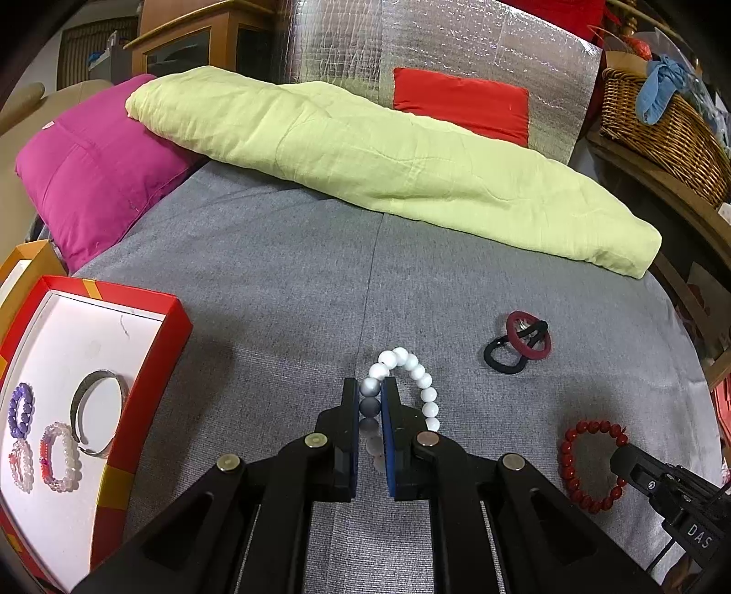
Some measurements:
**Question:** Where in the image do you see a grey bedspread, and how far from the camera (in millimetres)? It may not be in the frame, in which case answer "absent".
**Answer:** <283, 283>, 220 mm

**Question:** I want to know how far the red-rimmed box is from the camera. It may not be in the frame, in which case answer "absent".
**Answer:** The camera's distance to the red-rimmed box comes out to 125 mm.

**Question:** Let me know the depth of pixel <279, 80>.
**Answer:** From where the picture was taken, pixel <279, 80> is about 639 mm away.

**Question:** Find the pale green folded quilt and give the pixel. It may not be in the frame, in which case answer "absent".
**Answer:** <389, 160>

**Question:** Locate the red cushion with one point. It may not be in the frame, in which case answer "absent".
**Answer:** <462, 103>

